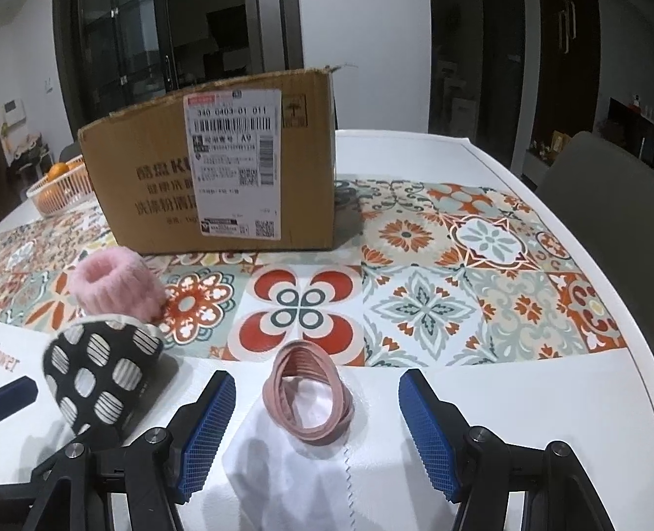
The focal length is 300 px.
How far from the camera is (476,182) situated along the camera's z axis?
399mm

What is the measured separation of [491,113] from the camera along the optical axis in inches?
102.01

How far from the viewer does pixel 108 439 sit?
0.316 ft

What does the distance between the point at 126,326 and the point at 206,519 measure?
115 millimetres

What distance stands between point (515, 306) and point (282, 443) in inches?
7.70

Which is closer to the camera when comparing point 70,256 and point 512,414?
point 512,414

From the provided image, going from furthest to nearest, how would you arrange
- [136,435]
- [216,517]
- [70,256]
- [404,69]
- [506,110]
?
[506,110], [404,69], [70,256], [136,435], [216,517]

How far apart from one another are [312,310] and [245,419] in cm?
9.0

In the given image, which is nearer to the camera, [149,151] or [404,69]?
[149,151]

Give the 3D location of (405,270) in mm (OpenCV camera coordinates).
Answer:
(64, 4, 242)

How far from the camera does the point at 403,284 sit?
0.751 feet

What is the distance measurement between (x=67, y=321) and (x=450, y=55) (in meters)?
3.888

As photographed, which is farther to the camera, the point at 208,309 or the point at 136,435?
the point at 208,309

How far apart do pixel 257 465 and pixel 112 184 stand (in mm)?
259

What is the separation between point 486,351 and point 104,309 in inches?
10.44

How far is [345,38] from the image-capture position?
1.084 m

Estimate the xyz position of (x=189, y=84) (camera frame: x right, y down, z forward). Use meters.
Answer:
(-1.709, -2.370, 3.077)

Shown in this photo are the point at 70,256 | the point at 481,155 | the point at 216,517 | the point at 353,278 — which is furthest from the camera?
the point at 481,155

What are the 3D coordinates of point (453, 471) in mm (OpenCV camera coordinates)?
(34, 53, 61)

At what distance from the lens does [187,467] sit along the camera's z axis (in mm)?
61

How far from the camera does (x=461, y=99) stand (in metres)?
2.773

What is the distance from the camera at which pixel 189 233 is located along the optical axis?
0.839 feet

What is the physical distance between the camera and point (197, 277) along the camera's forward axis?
246mm
